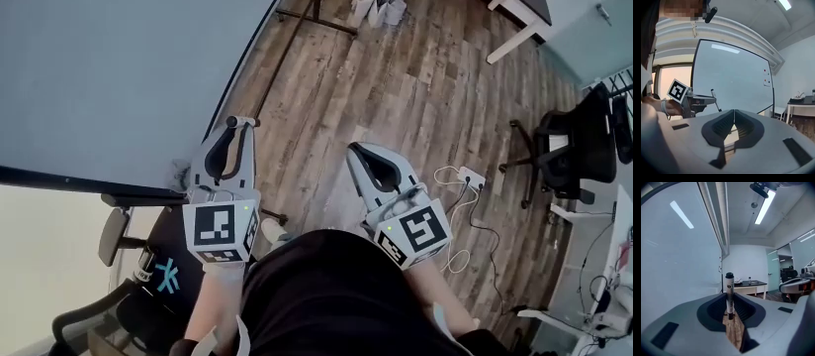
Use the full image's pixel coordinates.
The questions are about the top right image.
Q: Less than 350 mm between the lens and the whiteboard at (x=735, y=76)? Return JSON.
A: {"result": false}
Q: Distance of the marker at (x=713, y=93) from the lens? Report lengths in millimetres. Roughly is fine. Return JSON.
A: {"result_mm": 248}
Q: Point (x=766, y=59) or point (x=711, y=68), farther from camera? Return JSON.
A: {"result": "point (x=766, y=59)"}
